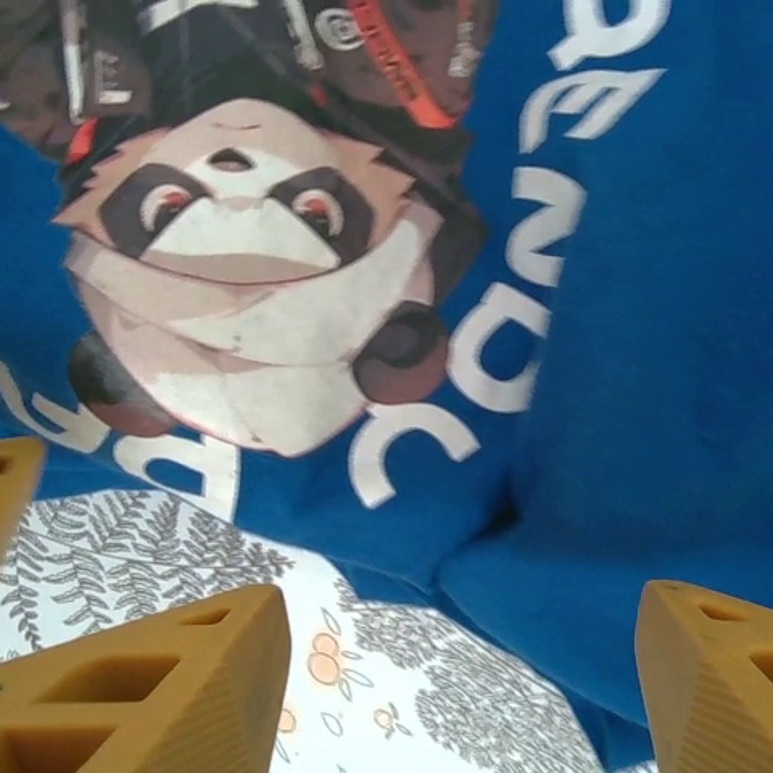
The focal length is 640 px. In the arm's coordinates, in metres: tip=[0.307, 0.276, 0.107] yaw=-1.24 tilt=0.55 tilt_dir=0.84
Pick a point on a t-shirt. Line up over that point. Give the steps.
T-shirt: at (527, 310)
Spot straight below the gripper: (528, 539)
Error right in the picture ≈ -0.002 m
Error up in the picture ≈ 0.053 m
Picture right, in the arm's axes = (cos(yaw), sin(yaw)) = (cos(-1.24), sin(-1.24)) = (0.325, -0.946)
Picture up, in the arm's axes = (-sin(yaw), cos(yaw)) = (0.946, 0.325)
Move = error right × picture right + error up × picture up = -0.002 × (0.325, -0.946) + 0.053 × (0.946, 0.325) = (0.049, 0.019) m
New position = tip + move = (0.307, 0.276) + (0.049, 0.019) = (0.356, 0.295) m
Distance to move = √(0.049² + 0.019²) = 0.053 m
Already lined up (within 0.02 m)? 0.053 ≥ 0.02, so no
